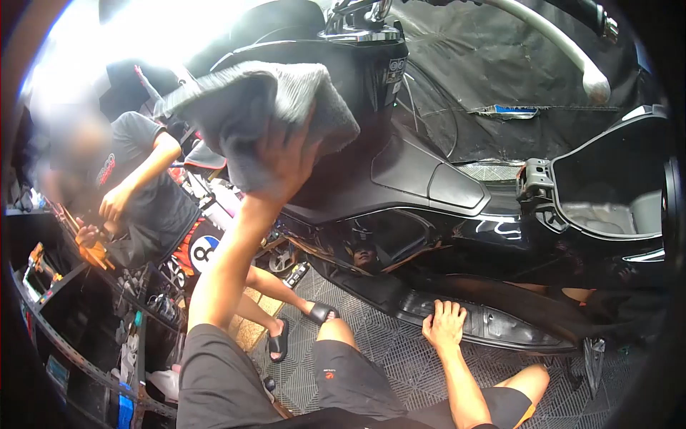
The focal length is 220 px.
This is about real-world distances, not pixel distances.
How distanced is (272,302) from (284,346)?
1.551 ft

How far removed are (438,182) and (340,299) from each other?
0.96 m

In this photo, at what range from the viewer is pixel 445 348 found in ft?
1.42

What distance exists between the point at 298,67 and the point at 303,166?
144 mm

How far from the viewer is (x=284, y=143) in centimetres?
25.5

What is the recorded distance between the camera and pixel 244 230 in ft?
0.96

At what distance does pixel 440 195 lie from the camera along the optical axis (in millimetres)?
433

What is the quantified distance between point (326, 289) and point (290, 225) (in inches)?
29.81

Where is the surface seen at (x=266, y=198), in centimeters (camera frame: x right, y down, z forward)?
(-10.8, -1.7, 29.0)

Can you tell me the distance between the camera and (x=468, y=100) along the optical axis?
1050mm

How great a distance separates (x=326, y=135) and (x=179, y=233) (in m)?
0.72

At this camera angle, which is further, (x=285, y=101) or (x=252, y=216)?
(x=252, y=216)

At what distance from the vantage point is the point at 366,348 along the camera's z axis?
0.87 metres

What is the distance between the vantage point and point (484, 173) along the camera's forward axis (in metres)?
1.23

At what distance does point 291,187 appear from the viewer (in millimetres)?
306

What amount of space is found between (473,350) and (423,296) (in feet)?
1.19

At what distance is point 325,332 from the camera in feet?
2.12

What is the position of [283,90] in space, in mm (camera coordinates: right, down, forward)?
(-53, -106, 167)

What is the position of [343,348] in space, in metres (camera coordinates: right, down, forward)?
(-0.003, 0.413, 0.573)
